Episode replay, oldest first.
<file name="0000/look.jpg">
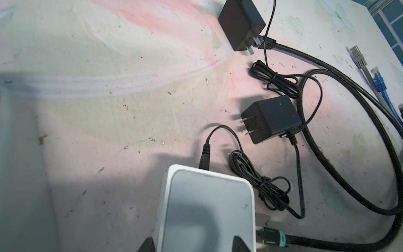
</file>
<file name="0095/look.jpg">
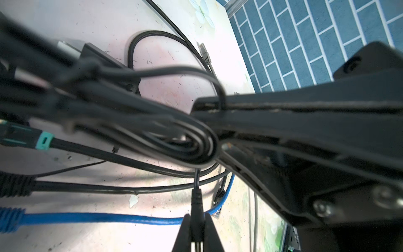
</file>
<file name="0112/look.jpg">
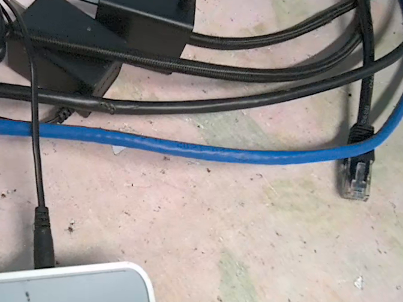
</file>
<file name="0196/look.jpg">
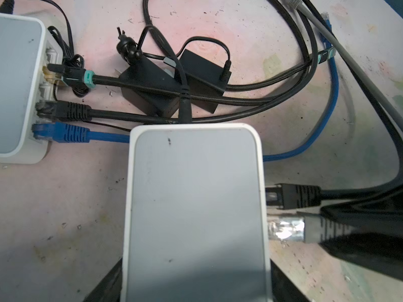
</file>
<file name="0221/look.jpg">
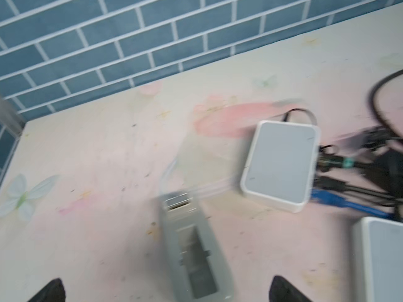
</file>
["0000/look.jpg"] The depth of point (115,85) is 14 cm.
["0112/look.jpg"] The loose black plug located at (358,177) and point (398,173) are 4 cm apart.
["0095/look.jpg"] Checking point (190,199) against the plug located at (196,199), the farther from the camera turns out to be point (190,199).
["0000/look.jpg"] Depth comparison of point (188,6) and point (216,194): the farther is point (188,6).
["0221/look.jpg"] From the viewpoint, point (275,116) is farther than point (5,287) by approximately 14 cm.
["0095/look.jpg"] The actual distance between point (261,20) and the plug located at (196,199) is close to 67 cm.
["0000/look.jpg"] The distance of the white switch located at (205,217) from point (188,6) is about 23 cm.
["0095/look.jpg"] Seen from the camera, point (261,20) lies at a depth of 53 cm.
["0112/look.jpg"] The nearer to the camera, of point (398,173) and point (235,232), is point (235,232).
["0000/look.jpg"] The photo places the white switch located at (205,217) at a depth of 10 cm.
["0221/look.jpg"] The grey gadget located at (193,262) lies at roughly 19 cm from the camera.
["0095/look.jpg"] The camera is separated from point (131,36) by 20 cm.
